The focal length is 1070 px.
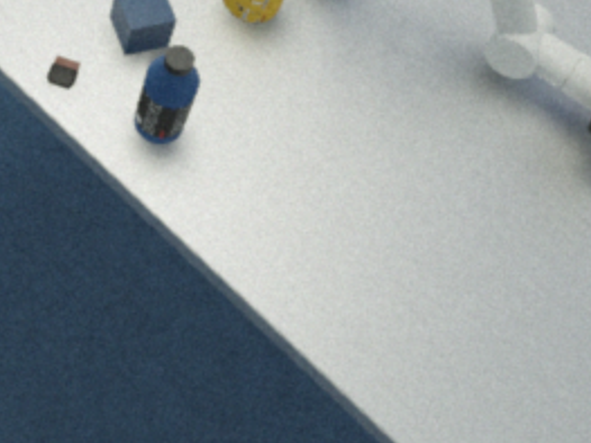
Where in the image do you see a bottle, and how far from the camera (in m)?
[167,95], 1.068 m

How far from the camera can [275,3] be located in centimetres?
122.1

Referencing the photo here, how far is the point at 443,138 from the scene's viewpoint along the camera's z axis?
1.26 m

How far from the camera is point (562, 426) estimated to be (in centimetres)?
115.3

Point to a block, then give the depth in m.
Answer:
[142,16], 1.150 m

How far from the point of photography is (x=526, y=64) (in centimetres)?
125.5
